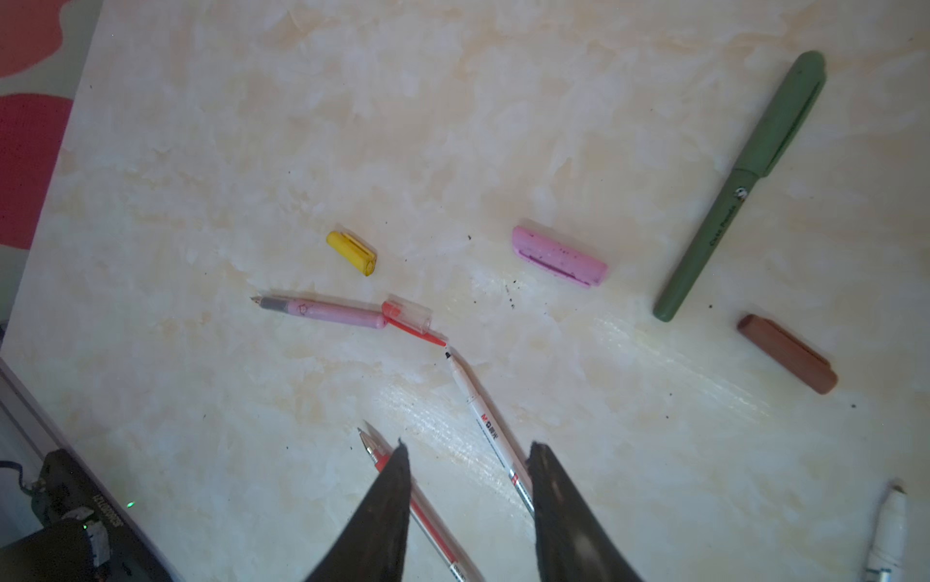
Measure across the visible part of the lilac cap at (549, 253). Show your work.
Real size ~ 5.6 cm
Endpoints: (512, 237), (603, 278)
Size in pixels = sqrt((603 - 512)**2 + (278 - 237)**2) = 100 px
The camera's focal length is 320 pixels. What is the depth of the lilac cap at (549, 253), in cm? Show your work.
Depth = focal length * real size / size in pixels = 320 * 5.6 / 100 = 17.9 cm
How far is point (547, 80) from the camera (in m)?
0.204
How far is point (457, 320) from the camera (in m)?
0.218
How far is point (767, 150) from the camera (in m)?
0.160
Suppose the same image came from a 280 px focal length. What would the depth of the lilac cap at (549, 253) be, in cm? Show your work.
Depth = focal length * real size / size in pixels = 280 * 5.6 / 100 = 15.7 cm
